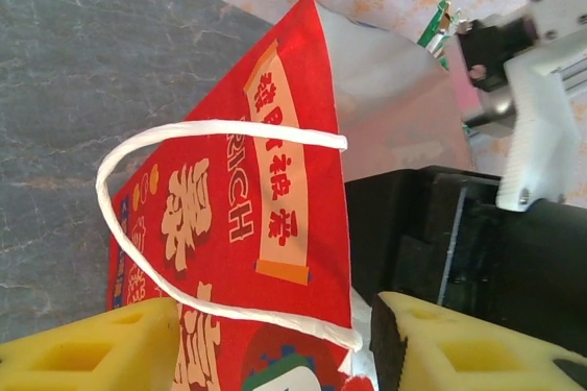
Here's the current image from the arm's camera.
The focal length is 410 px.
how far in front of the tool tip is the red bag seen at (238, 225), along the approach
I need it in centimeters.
Around 8.0 cm to go.

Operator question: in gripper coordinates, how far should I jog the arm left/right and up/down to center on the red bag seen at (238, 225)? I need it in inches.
The gripper should go 0.6 in to the left and 1.2 in down.

